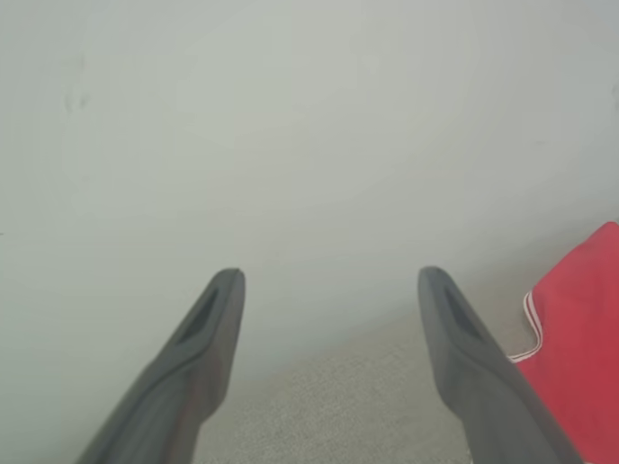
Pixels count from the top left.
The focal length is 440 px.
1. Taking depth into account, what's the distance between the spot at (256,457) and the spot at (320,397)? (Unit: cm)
6.9 cm
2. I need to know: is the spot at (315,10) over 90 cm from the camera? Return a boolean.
false
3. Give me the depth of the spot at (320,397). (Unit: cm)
35.6 cm
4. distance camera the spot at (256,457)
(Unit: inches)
12.3 in
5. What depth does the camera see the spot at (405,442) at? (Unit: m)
0.293 m
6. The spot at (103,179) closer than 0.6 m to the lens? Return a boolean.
true
